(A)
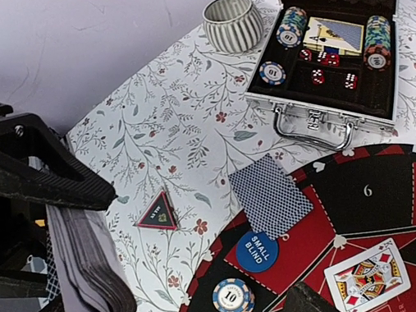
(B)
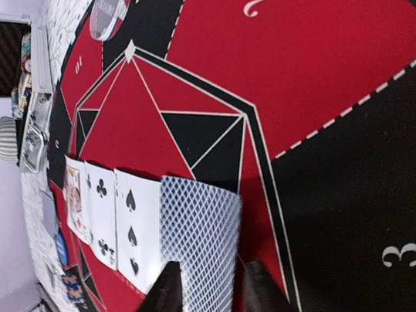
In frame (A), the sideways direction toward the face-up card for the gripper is right.
